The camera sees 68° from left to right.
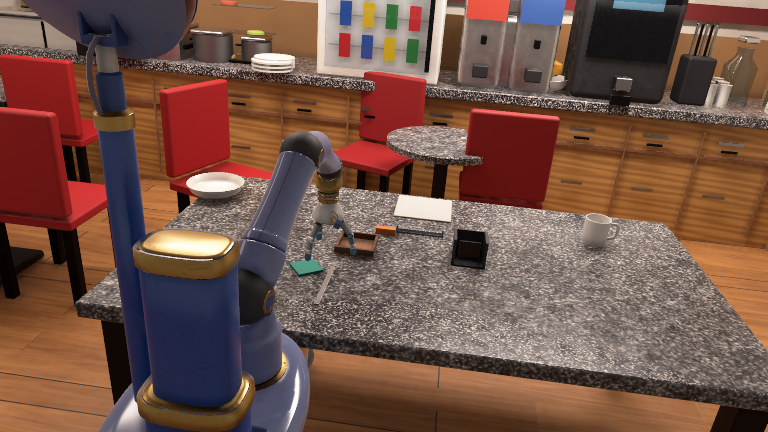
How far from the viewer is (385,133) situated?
3.888 metres

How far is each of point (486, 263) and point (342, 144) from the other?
236.7 centimetres

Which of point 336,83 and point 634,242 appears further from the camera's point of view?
point 336,83

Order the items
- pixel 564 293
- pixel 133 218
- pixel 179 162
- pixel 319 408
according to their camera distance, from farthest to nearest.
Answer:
pixel 179 162, pixel 319 408, pixel 564 293, pixel 133 218

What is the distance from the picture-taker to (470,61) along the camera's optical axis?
3.752 m

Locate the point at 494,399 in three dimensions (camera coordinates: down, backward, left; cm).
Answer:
(76.5, -237.0, -46.1)

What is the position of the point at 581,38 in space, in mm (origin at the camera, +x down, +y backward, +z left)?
(-1126, -3604, -1253)

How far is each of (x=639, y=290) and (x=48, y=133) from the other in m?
2.334

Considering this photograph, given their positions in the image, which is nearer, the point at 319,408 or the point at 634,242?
the point at 634,242

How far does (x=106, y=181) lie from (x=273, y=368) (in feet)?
1.585

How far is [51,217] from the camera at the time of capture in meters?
2.563

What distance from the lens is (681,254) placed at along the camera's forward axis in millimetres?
2033

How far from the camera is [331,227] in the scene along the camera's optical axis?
2.038 meters

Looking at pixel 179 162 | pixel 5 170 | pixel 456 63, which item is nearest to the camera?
pixel 5 170

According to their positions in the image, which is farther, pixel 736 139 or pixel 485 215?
pixel 736 139

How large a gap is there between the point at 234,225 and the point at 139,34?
123.5 cm

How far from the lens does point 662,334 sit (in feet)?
5.108

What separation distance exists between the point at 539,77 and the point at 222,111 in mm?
1971

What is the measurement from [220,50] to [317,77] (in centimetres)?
75.4

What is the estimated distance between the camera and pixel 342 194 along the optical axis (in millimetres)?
2335

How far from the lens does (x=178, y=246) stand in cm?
80.0

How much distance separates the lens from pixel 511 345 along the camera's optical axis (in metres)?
1.463

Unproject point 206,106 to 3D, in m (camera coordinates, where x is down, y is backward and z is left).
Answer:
(-0.602, -3.122, 0.976)
